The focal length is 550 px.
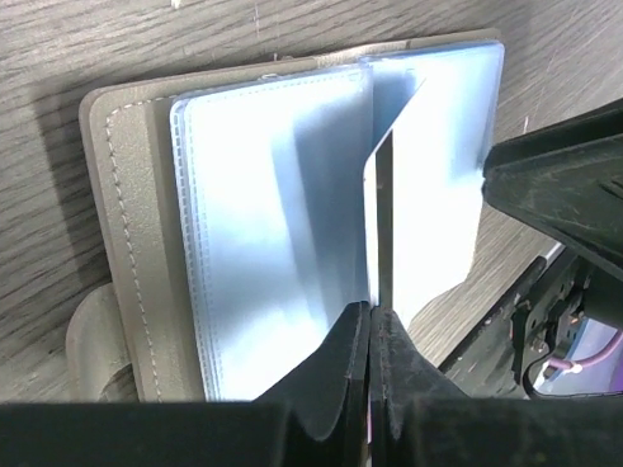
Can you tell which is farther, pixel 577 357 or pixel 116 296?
pixel 577 357

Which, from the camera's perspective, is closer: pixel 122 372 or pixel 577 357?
pixel 122 372

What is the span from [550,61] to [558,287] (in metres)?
0.154

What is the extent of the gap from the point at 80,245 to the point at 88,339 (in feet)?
0.067

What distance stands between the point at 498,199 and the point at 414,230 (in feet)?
0.097

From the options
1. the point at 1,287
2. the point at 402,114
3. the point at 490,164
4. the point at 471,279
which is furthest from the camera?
the point at 471,279

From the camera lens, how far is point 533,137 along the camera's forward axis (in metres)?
0.186

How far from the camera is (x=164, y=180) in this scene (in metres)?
0.117

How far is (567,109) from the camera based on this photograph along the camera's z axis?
28.1cm

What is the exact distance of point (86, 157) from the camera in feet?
0.360

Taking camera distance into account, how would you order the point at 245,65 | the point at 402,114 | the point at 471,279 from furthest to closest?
the point at 471,279
the point at 402,114
the point at 245,65

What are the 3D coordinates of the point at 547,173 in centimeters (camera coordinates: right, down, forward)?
(7.5, -1.9, 16.6)

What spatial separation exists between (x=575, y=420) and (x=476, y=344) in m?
0.273

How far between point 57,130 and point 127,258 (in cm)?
2.8

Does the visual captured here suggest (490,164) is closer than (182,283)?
No

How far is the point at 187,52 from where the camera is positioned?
12.1 cm

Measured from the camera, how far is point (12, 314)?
4.42 inches

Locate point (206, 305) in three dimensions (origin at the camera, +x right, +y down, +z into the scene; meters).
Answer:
(-0.024, 0.017, 0.133)

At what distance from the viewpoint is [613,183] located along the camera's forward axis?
16.1cm

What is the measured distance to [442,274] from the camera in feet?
0.707

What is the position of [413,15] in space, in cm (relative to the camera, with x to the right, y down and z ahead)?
(3.2, -6.7, 16.8)

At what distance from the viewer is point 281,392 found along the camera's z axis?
8.8 centimetres

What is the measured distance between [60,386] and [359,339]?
6.6 centimetres
